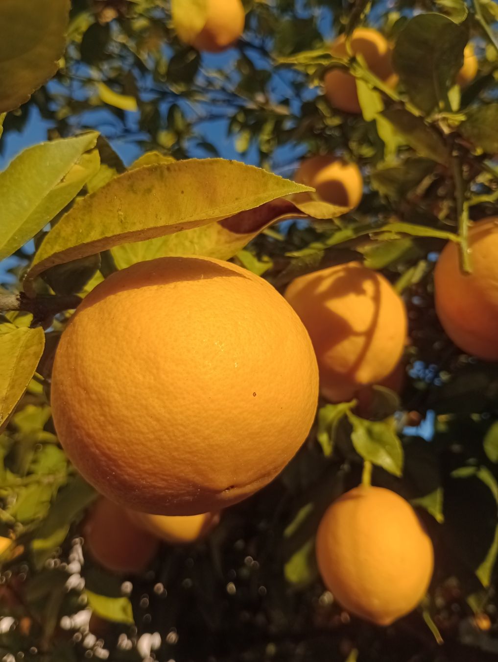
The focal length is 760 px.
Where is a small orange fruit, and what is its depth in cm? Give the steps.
Pixel: (182, 385)
Endpoints: (59, 434), (307, 335)
Span in pixels = √((307 − 59)² + (434 − 335)²) = 267 px
Real span ≈ 7.9 cm
Depth = focal length × real span / span in pixels = 760 × 7.9 / 267 = 22.5 cm
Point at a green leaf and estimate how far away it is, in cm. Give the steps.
Pixel: (159, 206)
Endpoints: (34, 256), (308, 187)
Span in pixels = √((308 − 34)² + (256 − 187)²) = 283 px
Real span ≈ 7.8 cm
Depth = focal length × real span / span in pixels = 760 × 7.8 / 283 = 20.9 cm
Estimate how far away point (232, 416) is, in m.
0.223
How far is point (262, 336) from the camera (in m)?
0.229
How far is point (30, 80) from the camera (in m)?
0.210
